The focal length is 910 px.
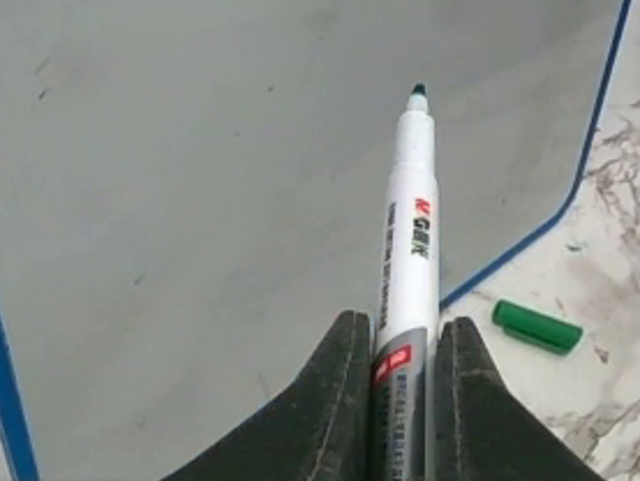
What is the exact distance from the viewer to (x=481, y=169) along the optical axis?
36.1cm

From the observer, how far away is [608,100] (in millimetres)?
529

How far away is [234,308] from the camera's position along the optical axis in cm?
28.3

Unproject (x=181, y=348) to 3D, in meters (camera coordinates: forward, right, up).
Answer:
(0.274, -0.040, -0.031)

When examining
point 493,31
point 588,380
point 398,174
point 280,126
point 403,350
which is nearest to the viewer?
point 403,350

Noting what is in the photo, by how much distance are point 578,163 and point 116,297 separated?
0.864 ft

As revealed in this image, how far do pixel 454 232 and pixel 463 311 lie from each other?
5.1 cm

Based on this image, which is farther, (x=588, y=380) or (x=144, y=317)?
(x=588, y=380)

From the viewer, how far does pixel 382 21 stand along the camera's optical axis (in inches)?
10.32

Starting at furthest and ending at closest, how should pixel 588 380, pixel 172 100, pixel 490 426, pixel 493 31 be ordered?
pixel 588 380 → pixel 493 31 → pixel 172 100 → pixel 490 426

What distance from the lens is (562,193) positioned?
0.435 m

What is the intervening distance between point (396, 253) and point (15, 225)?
96 mm

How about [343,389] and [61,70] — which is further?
[61,70]

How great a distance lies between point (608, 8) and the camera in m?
0.364

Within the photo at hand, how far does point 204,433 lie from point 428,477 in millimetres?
203

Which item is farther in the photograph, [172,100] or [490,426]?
[172,100]

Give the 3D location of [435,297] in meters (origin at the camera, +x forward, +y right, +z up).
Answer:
(0.146, 0.019, -0.009)

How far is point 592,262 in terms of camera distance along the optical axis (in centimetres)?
44.9

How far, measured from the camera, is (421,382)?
0.416 ft

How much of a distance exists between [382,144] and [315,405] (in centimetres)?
19.8

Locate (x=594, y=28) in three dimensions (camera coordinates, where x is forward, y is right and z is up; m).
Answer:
(0.364, 0.115, 0.088)

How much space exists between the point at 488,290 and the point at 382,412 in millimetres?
305

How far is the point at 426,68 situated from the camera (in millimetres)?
292
